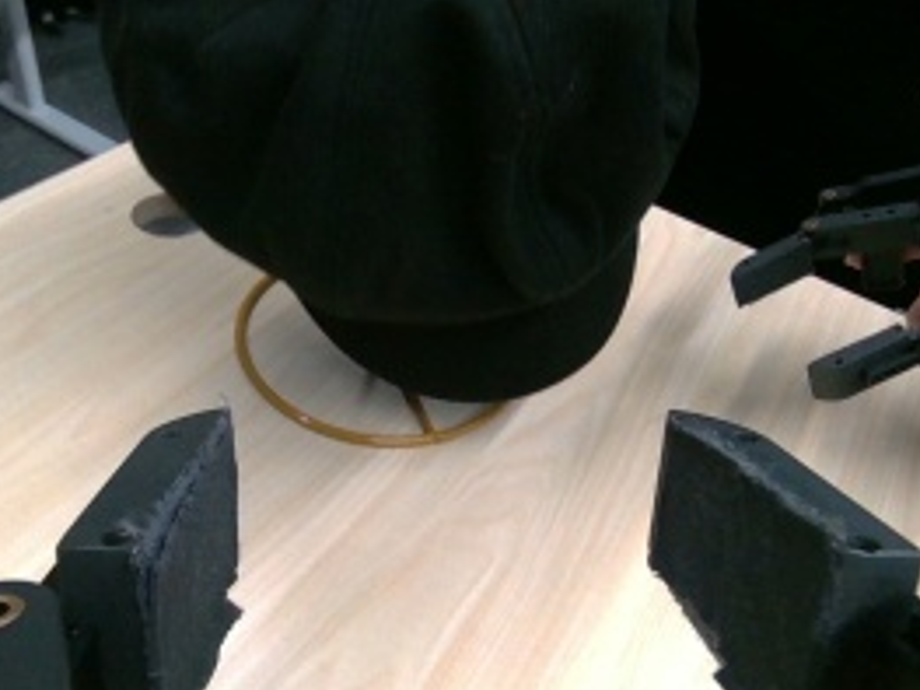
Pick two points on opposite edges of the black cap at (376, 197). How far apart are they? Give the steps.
Physical span ≈ 16.8 cm
Edge pixels: (176, 197), (652, 197)
Apparent span = 652 - 176 = 476 px
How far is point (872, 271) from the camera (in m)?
0.378
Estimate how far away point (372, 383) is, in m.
0.406
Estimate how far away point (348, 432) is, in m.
0.377
